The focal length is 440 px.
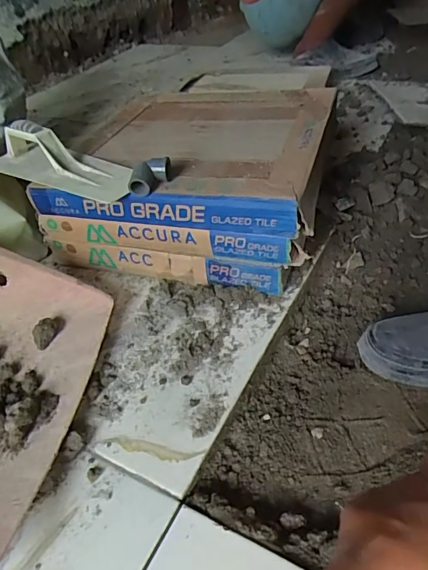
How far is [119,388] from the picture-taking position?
21.65 inches

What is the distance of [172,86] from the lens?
5.283ft

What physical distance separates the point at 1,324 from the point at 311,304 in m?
0.465

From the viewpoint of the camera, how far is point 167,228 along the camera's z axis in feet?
2.062

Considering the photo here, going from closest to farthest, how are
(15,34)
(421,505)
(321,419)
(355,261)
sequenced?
(421,505)
(321,419)
(355,261)
(15,34)

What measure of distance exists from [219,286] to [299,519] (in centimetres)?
32.9

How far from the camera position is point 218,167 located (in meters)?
0.628

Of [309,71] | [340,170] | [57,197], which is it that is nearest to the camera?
[57,197]

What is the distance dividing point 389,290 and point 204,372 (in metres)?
0.323

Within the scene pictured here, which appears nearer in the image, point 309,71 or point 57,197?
point 57,197

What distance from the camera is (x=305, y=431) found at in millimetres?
517

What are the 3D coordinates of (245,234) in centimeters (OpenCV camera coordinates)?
(4.2, -6.7, 58.6)

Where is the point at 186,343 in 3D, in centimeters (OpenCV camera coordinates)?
(-3.7, 7.8, 59.2)

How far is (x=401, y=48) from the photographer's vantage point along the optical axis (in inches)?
58.72

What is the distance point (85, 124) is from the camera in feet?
4.403

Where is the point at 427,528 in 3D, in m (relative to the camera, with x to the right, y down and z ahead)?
(0.120, 0.137, 0.248)

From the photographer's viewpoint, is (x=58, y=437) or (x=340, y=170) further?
(x=340, y=170)

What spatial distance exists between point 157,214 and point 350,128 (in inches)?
26.31

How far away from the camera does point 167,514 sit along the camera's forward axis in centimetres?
43.1

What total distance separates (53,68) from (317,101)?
1609 millimetres

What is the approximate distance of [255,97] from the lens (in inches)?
32.76

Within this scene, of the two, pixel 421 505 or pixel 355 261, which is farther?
pixel 355 261

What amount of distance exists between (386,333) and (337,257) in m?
0.209
